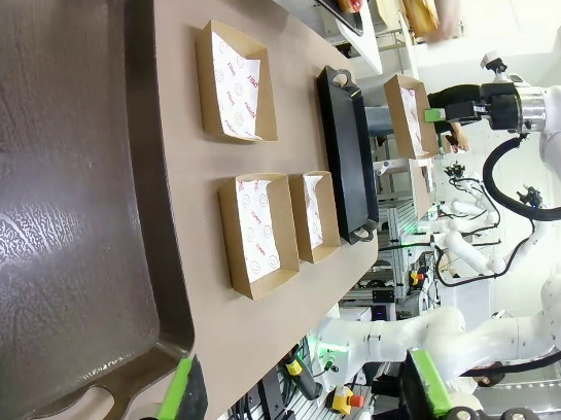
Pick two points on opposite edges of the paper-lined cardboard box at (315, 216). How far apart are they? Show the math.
Physical span: about 14.9 cm
Endpoints: (309, 172), (321, 258)
Span in pixels = sqrt((321 - 309)^2 + (258 - 172)^2) = 87 px
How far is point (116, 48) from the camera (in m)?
0.284
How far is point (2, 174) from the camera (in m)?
0.195
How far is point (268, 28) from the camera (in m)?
0.556
